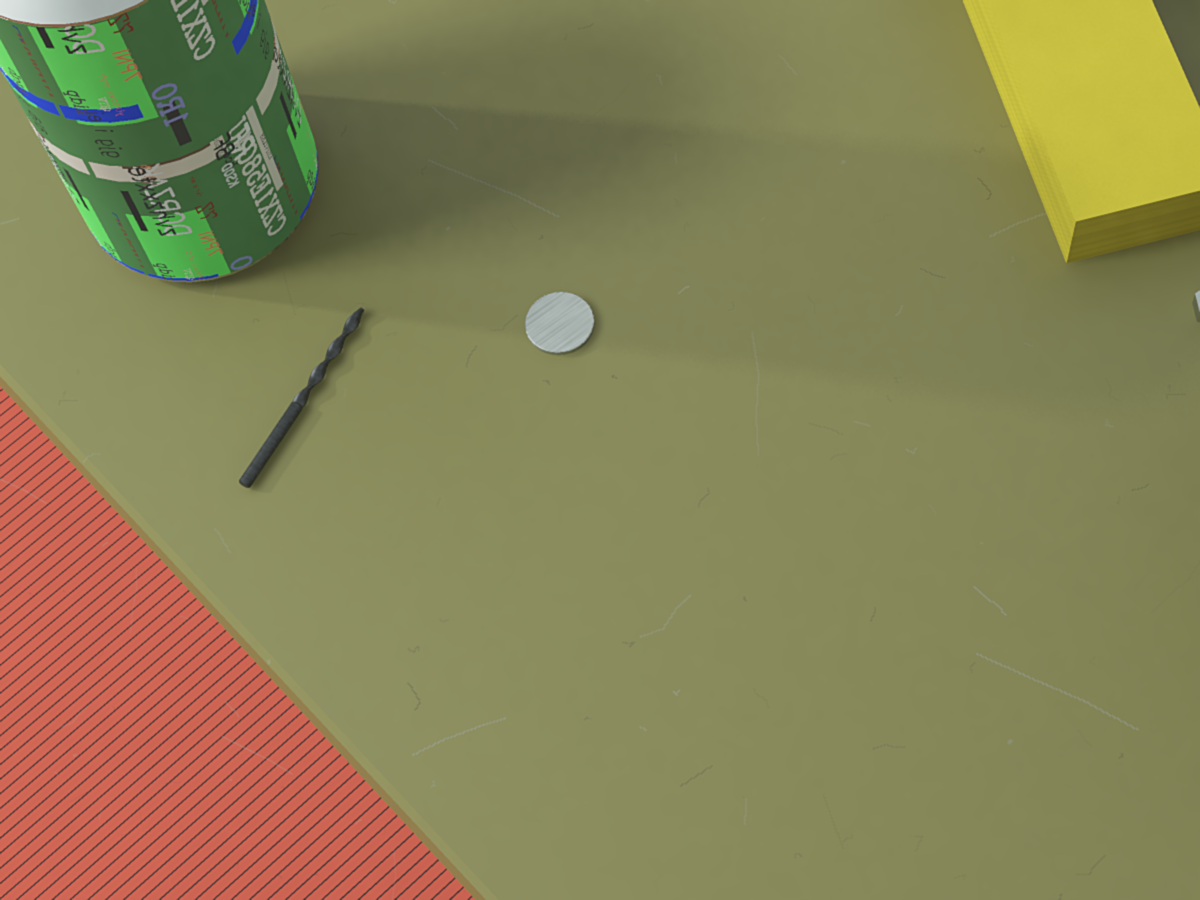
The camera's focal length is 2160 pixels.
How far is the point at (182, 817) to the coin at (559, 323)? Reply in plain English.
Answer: From the point at (182, 817) to the coin at (559, 323) it is 100.6 centimeters.
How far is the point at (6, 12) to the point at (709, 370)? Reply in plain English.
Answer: From the point at (6, 12) to the point at (709, 370) it is 19.6 centimeters.
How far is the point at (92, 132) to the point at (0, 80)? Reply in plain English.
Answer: From the point at (92, 132) to the point at (0, 80) it is 11.9 centimeters.
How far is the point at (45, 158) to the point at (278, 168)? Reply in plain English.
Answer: From the point at (45, 158) to the point at (278, 168) it is 8.6 centimeters.
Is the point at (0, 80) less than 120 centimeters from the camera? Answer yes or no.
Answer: yes
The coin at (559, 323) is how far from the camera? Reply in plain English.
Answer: In camera coordinates, the coin at (559, 323) has a depth of 57.0 centimeters.
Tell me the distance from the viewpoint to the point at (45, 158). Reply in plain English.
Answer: The depth at the point at (45, 158) is 60.9 centimeters.
